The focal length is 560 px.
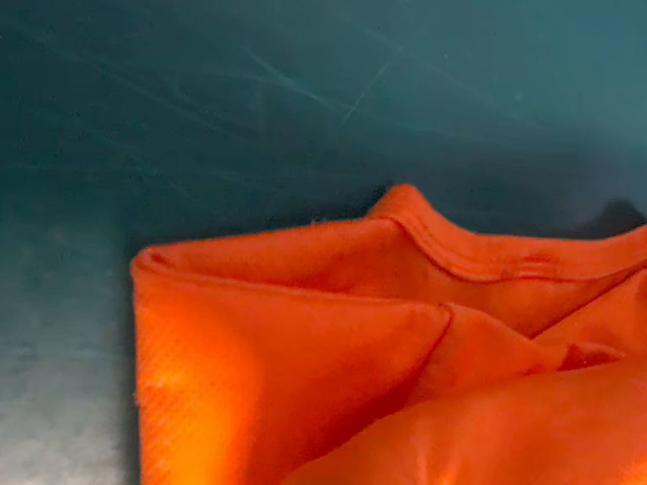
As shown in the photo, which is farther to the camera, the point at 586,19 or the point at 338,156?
the point at 586,19

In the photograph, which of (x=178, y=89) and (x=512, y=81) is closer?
(x=178, y=89)

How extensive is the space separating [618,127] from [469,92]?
86mm

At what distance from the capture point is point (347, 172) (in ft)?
0.481

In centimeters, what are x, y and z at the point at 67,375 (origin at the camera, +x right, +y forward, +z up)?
(-5.1, 12.7, -2.5)

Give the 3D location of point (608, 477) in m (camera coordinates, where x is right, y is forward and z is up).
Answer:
(0.068, 0.128, -0.052)

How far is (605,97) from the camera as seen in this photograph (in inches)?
7.70

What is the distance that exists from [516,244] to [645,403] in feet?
0.188

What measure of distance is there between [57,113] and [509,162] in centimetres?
12.9

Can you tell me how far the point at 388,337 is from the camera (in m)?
0.148

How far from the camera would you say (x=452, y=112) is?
159 millimetres

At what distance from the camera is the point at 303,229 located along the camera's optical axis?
0.140 metres

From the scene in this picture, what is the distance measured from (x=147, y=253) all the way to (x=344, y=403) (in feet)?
0.201

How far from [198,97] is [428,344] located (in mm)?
85

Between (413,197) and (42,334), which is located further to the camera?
(413,197)

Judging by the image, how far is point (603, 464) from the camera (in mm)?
130

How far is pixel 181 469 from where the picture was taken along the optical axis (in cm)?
13.5

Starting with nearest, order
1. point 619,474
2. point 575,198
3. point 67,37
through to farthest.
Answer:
point 67,37 < point 619,474 < point 575,198

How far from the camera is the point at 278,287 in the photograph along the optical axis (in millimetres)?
134

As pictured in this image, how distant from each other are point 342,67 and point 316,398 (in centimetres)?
7.7

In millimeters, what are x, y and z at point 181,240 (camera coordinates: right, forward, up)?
(-30, 130, 1)

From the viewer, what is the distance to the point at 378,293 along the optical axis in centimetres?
15.5

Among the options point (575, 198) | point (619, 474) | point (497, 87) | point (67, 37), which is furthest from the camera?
point (575, 198)
